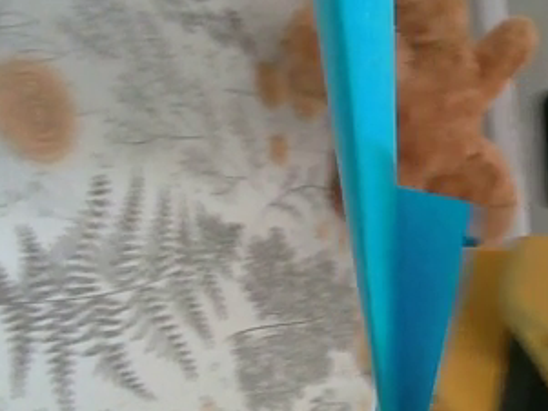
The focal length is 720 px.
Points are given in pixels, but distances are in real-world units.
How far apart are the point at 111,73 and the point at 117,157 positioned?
37 millimetres

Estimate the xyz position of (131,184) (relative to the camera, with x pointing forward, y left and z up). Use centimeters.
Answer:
(32.7, 6.1, 0.9)

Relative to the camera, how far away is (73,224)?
0.296 meters

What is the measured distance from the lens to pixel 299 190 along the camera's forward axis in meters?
0.454

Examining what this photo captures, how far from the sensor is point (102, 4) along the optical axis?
32.6cm

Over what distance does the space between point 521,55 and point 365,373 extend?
26.6 centimetres

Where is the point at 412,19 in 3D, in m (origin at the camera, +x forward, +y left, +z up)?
(0.467, -0.091, 0.122)

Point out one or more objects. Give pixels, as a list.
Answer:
- paper (359, 64)

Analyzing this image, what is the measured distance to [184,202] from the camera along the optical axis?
1.170 ft

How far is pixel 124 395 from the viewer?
30.7cm

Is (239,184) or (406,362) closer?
(406,362)

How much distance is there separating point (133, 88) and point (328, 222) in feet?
0.611

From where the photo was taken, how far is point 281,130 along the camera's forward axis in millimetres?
442

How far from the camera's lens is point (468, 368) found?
18.1cm

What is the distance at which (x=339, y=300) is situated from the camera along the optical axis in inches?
18.95

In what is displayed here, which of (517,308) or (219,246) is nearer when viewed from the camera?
(517,308)

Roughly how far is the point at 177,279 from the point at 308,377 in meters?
0.132

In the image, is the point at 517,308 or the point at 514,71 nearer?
the point at 517,308
